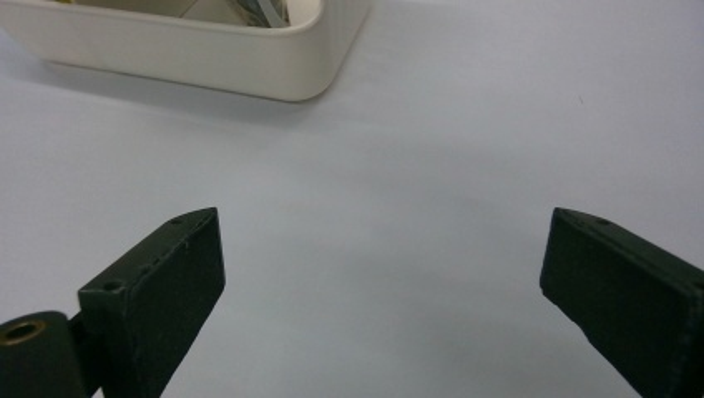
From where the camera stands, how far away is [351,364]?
0.128m

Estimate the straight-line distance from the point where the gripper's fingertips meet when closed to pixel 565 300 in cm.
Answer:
5.3

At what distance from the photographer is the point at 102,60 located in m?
0.212

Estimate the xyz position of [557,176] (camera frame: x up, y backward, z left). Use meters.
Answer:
(0.010, -0.168, -0.097)

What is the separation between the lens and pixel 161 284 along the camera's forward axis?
2.61 inches

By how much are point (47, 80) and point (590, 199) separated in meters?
0.320

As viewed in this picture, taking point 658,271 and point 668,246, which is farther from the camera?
point 668,246

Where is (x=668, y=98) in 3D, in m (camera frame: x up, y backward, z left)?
(0.054, -0.193, -0.171)

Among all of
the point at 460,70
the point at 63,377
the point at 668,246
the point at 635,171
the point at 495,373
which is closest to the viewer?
the point at 63,377

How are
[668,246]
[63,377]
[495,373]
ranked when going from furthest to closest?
[668,246]
[495,373]
[63,377]

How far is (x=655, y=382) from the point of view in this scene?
6.4cm

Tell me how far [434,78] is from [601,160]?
9.7 cm

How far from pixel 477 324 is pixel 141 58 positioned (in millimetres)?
216

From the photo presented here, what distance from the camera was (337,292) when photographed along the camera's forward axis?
0.143 metres

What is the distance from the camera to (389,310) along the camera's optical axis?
0.453ft

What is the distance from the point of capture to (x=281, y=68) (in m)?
0.177

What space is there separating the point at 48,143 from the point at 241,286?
15.0cm

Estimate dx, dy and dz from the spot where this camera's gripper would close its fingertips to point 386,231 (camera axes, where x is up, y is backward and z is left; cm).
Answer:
(-0.8, -4.5, -0.6)

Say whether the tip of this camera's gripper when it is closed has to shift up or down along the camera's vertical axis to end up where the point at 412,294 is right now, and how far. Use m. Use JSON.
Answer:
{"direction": "down", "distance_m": 0.031}

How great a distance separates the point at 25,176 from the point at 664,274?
25.7cm

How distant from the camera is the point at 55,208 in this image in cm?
17.4

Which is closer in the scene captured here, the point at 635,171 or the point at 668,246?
the point at 668,246

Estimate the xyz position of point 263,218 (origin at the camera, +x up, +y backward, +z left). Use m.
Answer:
(-0.009, -0.164, 0.040)

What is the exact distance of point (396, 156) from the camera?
180 millimetres

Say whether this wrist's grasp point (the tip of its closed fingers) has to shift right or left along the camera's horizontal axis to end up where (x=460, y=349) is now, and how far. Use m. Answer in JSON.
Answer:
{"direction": "right", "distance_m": 0.031}

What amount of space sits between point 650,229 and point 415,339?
0.366ft

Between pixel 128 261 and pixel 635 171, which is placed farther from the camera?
pixel 635 171
